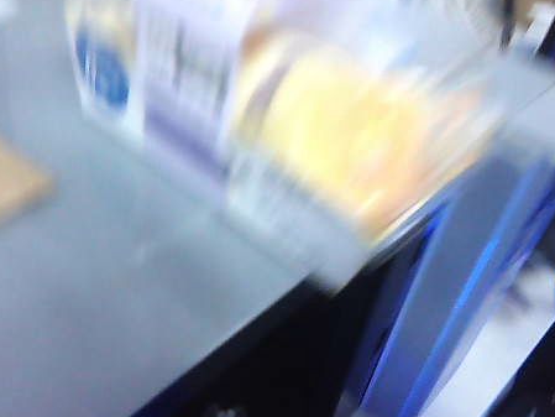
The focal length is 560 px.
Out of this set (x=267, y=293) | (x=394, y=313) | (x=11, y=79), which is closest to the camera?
(x=267, y=293)

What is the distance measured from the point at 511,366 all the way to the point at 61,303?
43.7 cm

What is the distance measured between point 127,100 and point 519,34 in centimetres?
78.6

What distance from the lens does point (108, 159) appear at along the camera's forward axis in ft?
0.624

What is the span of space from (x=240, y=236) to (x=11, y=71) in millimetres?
119

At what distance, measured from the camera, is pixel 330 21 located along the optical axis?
16.3 centimetres

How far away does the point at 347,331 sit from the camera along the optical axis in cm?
29.6

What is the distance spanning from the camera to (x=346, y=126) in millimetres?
154

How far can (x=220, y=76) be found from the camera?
0.483 ft

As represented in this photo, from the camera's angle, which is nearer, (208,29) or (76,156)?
(208,29)

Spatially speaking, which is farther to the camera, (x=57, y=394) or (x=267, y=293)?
(x=267, y=293)

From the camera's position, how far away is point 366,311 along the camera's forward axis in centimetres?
28.6

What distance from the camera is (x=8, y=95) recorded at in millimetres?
207

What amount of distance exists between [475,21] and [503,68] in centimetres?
67.2

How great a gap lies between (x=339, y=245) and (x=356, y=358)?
0.613ft

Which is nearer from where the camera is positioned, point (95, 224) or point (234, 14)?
point (234, 14)

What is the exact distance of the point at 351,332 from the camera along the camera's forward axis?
0.297 metres

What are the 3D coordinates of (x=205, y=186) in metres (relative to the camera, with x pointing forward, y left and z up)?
(0.178, 0.023, 0.007)

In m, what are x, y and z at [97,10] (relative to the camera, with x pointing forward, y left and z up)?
(0.173, 0.056, 0.061)

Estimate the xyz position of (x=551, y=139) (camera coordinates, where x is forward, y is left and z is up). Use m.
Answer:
(0.247, -0.121, 0.031)

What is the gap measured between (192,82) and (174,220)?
0.045m

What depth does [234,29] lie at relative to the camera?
13.6cm

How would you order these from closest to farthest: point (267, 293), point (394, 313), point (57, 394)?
point (57, 394) < point (267, 293) < point (394, 313)
